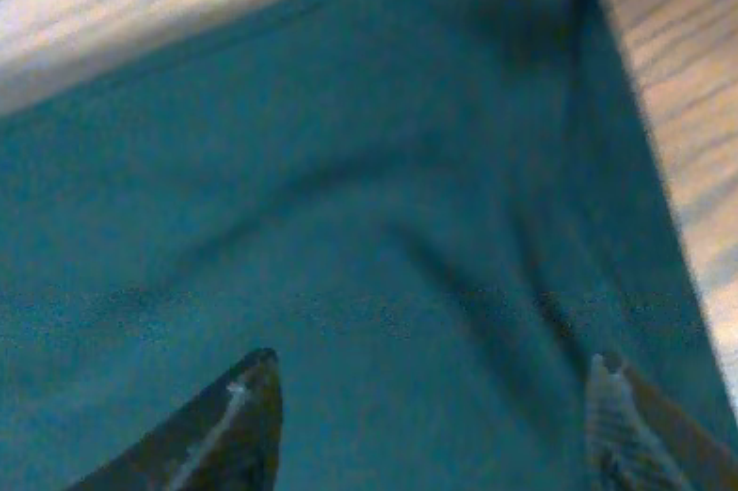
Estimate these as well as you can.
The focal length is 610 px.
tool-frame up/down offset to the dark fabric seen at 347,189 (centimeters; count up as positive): -3
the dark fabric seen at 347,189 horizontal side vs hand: left
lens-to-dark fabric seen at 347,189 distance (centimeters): 23
